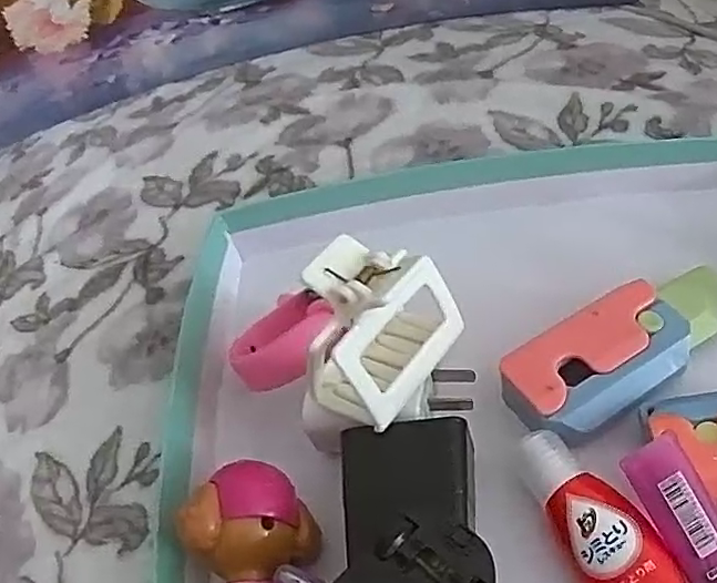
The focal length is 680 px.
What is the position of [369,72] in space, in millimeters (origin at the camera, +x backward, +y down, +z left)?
(-446, -148, -1)

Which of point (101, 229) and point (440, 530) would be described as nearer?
point (440, 530)

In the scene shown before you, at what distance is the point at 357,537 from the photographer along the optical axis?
0.199 meters

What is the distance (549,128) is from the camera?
362 mm

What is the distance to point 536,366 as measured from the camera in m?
0.230

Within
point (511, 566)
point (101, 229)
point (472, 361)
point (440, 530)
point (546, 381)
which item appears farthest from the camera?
point (101, 229)

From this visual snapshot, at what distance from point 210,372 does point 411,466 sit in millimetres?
114

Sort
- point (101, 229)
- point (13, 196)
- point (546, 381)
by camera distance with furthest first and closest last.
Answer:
1. point (13, 196)
2. point (101, 229)
3. point (546, 381)

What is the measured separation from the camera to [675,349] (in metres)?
0.225

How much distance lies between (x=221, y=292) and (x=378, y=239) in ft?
0.252

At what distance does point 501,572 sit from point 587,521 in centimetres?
3.6

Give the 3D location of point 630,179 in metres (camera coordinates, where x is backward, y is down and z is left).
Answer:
(-0.302, -0.057, -0.124)

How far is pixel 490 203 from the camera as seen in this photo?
12.42 inches

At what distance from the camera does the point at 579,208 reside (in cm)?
30.7

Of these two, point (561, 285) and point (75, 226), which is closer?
point (561, 285)

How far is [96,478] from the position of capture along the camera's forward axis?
0.917 feet

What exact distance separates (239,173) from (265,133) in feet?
0.131

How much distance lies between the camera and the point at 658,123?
0.342 meters

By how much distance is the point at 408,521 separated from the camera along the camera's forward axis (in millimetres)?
184

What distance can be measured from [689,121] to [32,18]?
1.606ft

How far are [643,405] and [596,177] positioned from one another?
0.400ft

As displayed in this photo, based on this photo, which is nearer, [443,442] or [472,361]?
[443,442]

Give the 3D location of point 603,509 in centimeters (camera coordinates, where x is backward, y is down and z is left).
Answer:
(-18.9, 6.6, -7.4)
